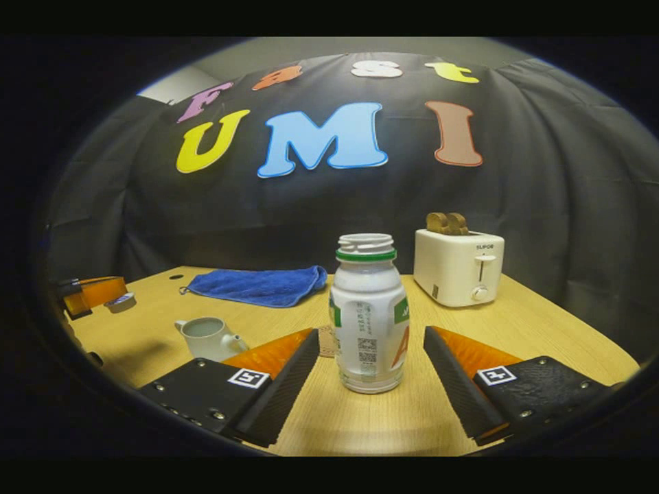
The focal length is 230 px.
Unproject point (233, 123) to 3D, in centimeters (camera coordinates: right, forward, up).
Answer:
(-35.3, 64.5, 51.3)

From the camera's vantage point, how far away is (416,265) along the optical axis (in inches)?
20.85

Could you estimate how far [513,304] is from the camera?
0.31 meters

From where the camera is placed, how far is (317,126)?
57.3cm

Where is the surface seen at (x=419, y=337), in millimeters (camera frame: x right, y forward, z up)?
(123, 271, -141)

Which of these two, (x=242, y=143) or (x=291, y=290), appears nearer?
(x=291, y=290)

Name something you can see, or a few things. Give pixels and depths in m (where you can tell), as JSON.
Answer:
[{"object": "wooden table", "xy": [520, 329], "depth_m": 0.225}, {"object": "uncapped water bottle", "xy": [365, 322]}, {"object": "white toaster", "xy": [458, 267], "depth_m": 0.324}]

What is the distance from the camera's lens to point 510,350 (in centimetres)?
18.8

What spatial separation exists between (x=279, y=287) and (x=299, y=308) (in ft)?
0.33

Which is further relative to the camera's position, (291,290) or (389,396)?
(291,290)

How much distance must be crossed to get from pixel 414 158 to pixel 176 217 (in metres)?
0.85

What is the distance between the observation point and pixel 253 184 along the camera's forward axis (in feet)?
2.15

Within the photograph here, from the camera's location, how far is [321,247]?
639 mm

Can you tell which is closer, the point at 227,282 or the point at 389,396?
the point at 389,396

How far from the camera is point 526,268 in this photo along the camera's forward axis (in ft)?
1.57

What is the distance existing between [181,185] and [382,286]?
900 mm

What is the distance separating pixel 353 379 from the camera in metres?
0.17

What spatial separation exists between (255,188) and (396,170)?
417 millimetres
